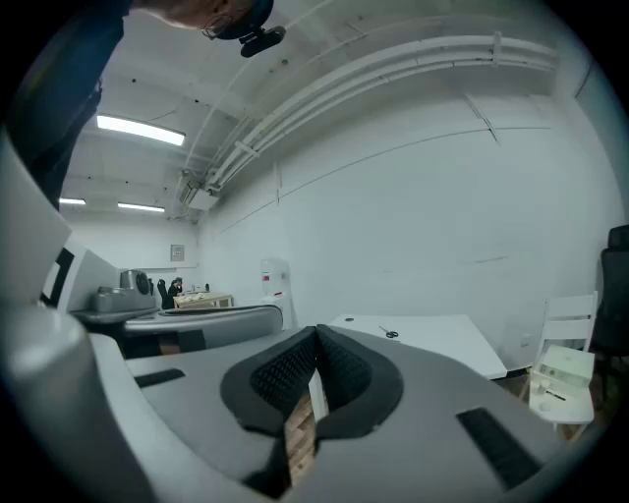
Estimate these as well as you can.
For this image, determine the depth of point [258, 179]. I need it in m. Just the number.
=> 2.23
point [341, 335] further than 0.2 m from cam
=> no
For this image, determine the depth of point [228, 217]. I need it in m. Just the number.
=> 2.82
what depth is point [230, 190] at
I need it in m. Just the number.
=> 2.87
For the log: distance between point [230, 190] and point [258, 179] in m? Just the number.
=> 1.14
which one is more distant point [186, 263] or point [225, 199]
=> point [186, 263]
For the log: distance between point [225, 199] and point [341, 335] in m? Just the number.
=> 3.76
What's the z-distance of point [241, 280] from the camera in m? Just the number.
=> 2.47
